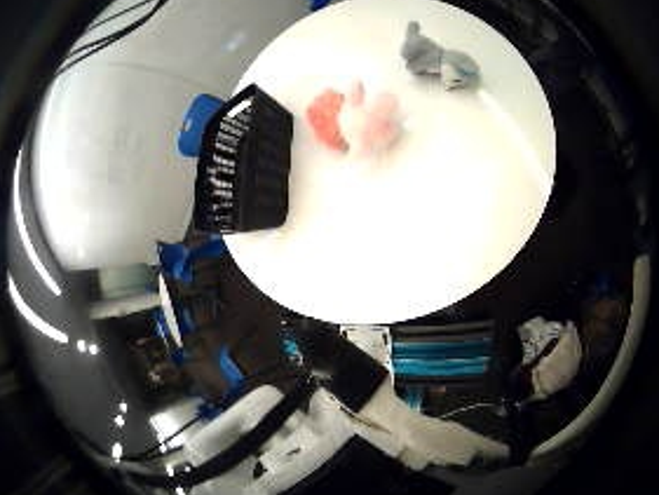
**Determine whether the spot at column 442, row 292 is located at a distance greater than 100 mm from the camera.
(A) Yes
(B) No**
A

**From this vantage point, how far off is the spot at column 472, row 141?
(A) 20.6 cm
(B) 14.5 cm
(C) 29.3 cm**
A

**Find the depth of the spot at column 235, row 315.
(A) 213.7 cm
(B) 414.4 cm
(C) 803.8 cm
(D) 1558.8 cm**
A

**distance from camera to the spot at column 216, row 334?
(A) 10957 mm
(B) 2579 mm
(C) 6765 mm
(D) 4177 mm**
B

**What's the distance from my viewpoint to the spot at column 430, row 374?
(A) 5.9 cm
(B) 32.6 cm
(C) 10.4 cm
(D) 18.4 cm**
B

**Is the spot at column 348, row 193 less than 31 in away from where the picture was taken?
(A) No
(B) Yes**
B

